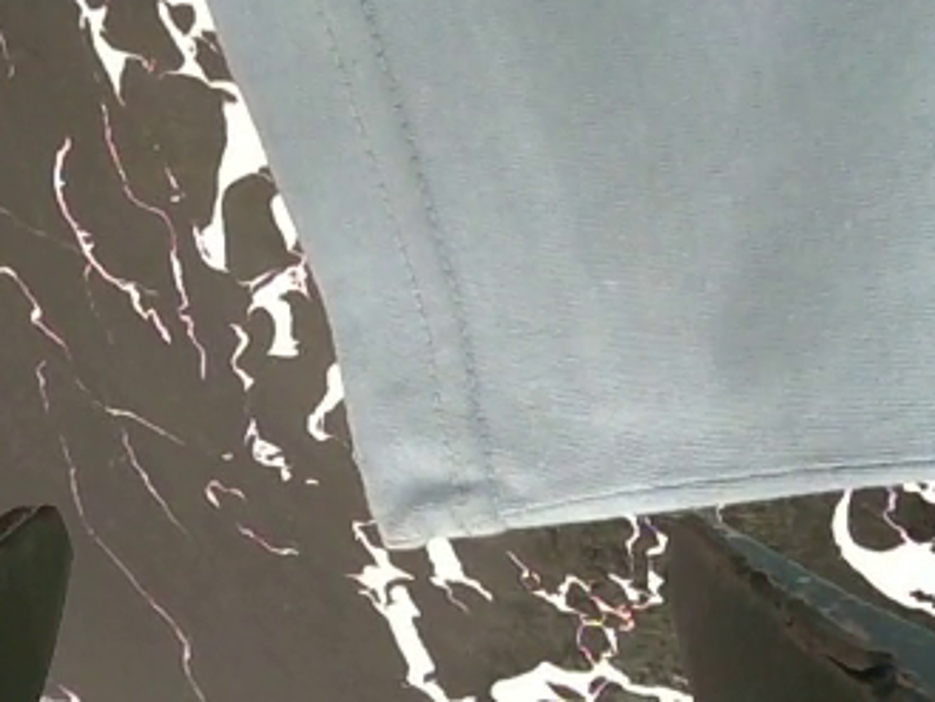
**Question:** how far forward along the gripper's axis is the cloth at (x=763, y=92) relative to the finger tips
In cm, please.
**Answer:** 4 cm

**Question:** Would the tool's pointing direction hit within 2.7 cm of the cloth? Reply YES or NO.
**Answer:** NO

